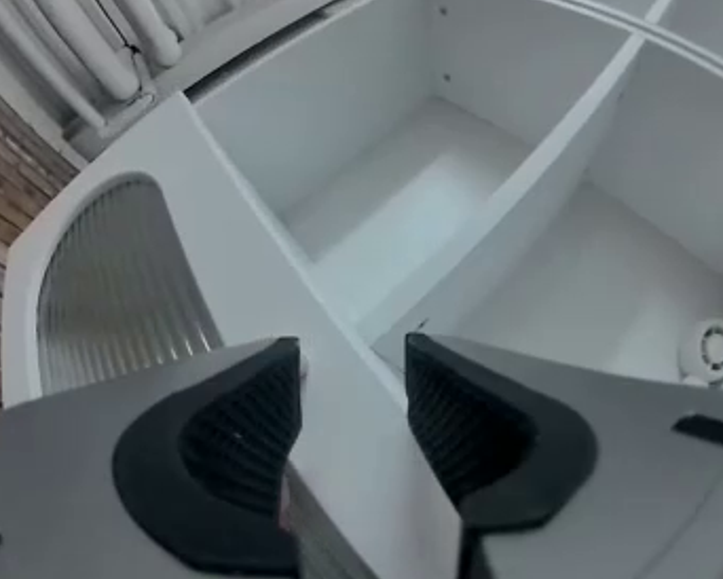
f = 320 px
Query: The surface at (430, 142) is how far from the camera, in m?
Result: 0.493m
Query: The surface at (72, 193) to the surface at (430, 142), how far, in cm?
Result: 50.4cm
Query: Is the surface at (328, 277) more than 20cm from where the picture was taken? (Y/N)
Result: Y
